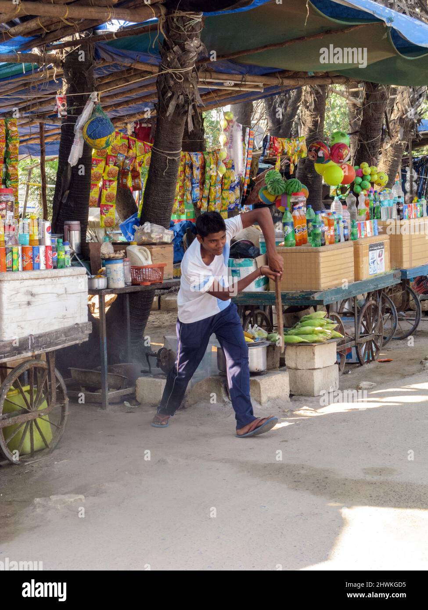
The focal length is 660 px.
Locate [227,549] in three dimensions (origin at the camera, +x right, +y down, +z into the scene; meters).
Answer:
(0.07, 1.17, 3.17)

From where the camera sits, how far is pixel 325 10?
20.5ft

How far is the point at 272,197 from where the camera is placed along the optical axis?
22.4 feet

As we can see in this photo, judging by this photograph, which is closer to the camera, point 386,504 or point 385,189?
point 386,504

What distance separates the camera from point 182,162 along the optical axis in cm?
839

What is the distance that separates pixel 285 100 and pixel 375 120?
325cm

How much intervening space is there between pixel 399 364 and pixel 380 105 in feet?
14.1

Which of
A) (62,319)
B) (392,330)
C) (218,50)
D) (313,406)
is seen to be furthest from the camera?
(392,330)

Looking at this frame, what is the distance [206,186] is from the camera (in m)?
8.73

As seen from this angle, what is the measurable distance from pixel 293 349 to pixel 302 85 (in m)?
4.28

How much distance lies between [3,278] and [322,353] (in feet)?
10.9

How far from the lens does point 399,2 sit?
9.72 m

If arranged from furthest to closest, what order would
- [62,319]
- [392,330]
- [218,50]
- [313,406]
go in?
1. [392,330]
2. [218,50]
3. [313,406]
4. [62,319]

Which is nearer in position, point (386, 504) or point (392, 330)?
point (386, 504)

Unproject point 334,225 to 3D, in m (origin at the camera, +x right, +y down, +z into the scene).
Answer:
(1.24, -0.82, 6.83)

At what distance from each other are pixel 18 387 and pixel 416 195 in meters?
13.4

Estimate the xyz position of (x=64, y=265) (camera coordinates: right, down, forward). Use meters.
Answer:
(-1.03, -0.27, 4.55)

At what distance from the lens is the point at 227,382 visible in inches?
230

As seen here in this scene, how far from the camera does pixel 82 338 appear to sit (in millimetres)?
4660

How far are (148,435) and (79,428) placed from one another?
62cm

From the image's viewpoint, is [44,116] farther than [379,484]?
Yes

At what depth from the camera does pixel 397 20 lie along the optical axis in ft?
21.2
